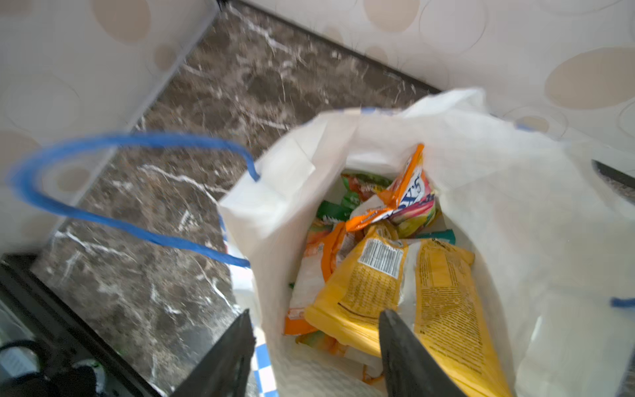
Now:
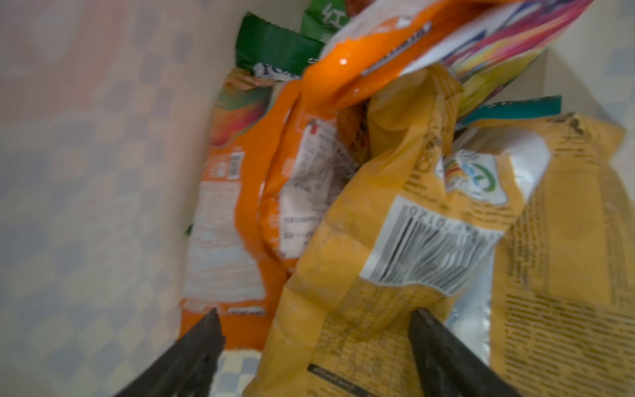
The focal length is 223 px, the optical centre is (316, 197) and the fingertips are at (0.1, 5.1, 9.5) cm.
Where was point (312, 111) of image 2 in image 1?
[347, 231]
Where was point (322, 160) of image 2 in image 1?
[350, 245]
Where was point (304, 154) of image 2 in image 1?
[344, 242]
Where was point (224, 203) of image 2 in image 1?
[316, 260]
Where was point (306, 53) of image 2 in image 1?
[343, 211]
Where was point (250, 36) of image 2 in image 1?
[322, 207]
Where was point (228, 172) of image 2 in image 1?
[317, 251]
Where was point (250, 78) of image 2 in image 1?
[321, 221]
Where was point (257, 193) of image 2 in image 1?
[329, 253]
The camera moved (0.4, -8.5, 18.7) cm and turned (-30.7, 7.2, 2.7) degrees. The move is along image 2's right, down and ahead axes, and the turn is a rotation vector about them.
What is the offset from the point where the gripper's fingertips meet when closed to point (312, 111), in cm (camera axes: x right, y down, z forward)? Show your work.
Same point in image 1: (347, 231)
Lens distortion: small
With the camera's turn undone = (347, 231) rotated by (30.7, -7.2, -2.7) degrees = (318, 106)
Shift in x = 318 - 312 = 6 px, too small to triangulate
Depth ≈ 9.3 cm
Right of the camera ≈ -0.2 cm
Down from the camera ≈ -3.3 cm
Offset = (right, down, depth) - fingertips = (-0.2, -3.3, 9.3) - (0.1, 5.1, 9.5) = (-0.3, -8.4, -0.2) cm
Between the fingers? no
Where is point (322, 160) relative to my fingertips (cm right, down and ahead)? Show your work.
Same point in image 1: (350, 245)
Lens distortion: small, but non-square pixels can throw off triangulation
Depth ≈ 10.0 cm
Right of the camera ≈ 0.3 cm
Down from the camera ≈ -1.5 cm
Offset = (right, down, depth) - fingertips = (0.3, -1.5, 10.0) - (0.1, 5.1, 9.5) = (0.2, -6.6, 0.5) cm
Between the fingers? no
